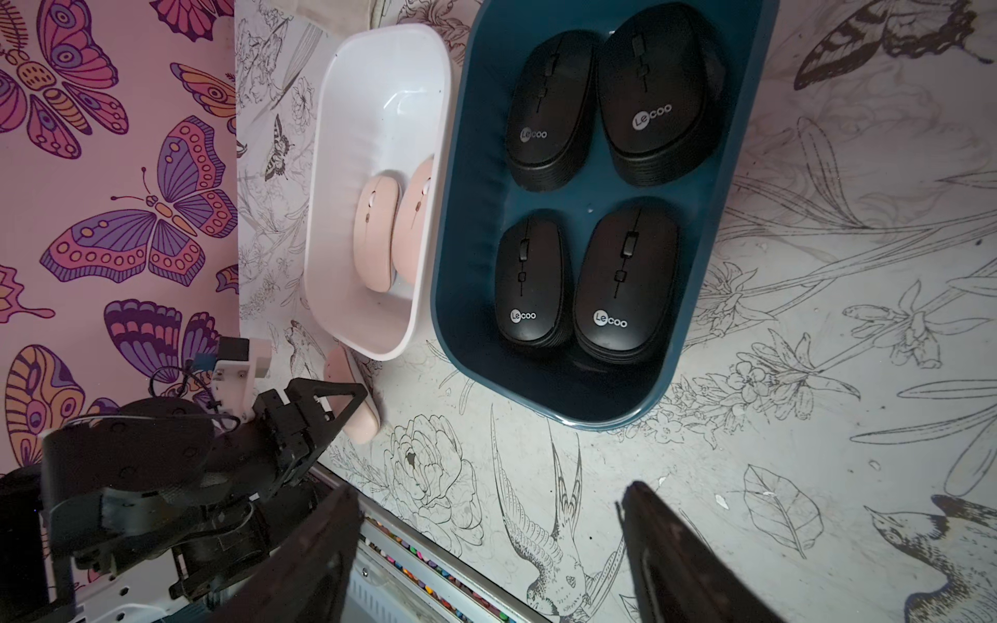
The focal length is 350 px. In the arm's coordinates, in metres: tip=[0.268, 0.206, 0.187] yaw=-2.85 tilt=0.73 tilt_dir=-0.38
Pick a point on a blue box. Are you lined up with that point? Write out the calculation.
Blue box: at (583, 392)
Where the gripper would land if lowered straight down: (623, 392)
Error right in the picture ≈ -0.028 m
Error up in the picture ≈ -0.006 m
Picture right, in the arm's axes = (cos(yaw), sin(yaw)) = (cos(-2.85), sin(-2.85)) = (-0.958, -0.287)
Picture up, in the arm's axes = (-sin(yaw), cos(yaw)) = (0.287, -0.958)
Move = error right × picture right + error up × picture up = -0.028 × (-0.958, -0.287) + (-0.006) × (0.287, -0.958) = (0.025, 0.014) m
Goal = tip + move = (0.268, 0.206) + (0.025, 0.014) = (0.293, 0.220) m
Length of the move = √(0.025² + 0.014²) = 0.029 m
Lined up (within 0.02 m)? 0.029 ≥ 0.02, so no
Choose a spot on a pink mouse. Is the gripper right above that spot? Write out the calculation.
Pink mouse: at (379, 195)
Where the gripper would land if lowered straight down: (623, 392)
Error right in the picture ≈ -0.249 m
Error up in the picture ≈ 0.146 m
Picture right, in the arm's axes = (cos(yaw), sin(yaw)) = (cos(-2.85), sin(-2.85)) = (-0.958, -0.287)
Picture up, in the arm's axes = (-sin(yaw), cos(yaw)) = (0.287, -0.958)
Move = error right × picture right + error up × picture up = -0.249 × (-0.958, -0.287) + 0.146 × (0.287, -0.958) = (0.280, -0.068) m
Goal = tip + move = (0.268, 0.206) + (0.280, -0.068) = (0.548, 0.138) m
Length of the move = √(0.280² + (-0.068)²) = 0.288 m
Lined up (within 0.02 m)? 0.288 ≥ 0.02, so no
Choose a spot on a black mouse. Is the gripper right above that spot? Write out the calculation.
Black mouse: at (552, 111)
Where the gripper would land if lowered straight down: (623, 392)
Error right in the picture ≈ -0.052 m
Error up in the picture ≈ 0.168 m
Picture right, in the arm's axes = (cos(yaw), sin(yaw)) = (cos(-2.85), sin(-2.85)) = (-0.958, -0.287)
Picture up, in the arm's axes = (-sin(yaw), cos(yaw)) = (0.287, -0.958)
Move = error right × picture right + error up × picture up = -0.052 × (-0.958, -0.287) + 0.168 × (0.287, -0.958) = (0.098, -0.146) m
Goal = tip + move = (0.268, 0.206) + (0.098, -0.146) = (0.366, 0.060) m
Length of the move = √(0.098² + (-0.146)²) = 0.176 m
Lined up (within 0.02 m)? 0.176 ≥ 0.02, so no
